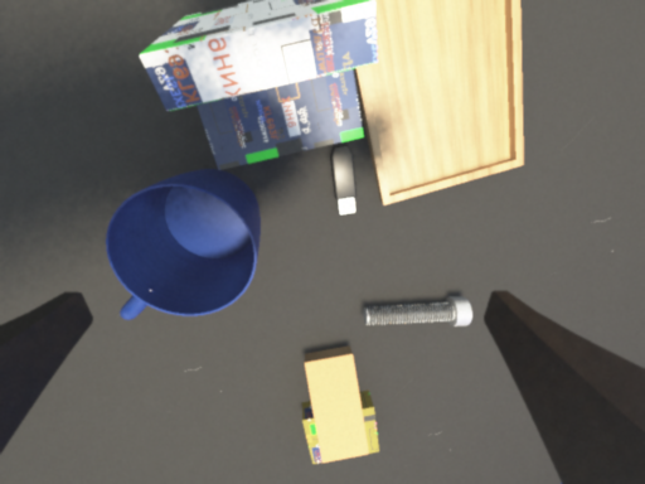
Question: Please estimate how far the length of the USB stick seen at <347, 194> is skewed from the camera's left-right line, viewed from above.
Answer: roughly 82 degrees

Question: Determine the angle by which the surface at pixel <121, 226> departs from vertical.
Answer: roughly 1 degree

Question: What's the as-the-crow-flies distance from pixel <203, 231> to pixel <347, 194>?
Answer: roughly 10.9 cm

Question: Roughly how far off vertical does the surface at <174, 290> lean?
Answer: roughly 2 degrees

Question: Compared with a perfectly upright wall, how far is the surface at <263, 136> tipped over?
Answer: roughly 90 degrees

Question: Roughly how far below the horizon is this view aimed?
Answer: roughly 68 degrees

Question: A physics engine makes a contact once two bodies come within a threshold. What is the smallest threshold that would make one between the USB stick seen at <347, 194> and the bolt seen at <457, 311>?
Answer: roughly 8.3 cm

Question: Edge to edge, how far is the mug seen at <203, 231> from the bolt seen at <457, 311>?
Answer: roughly 10.7 cm

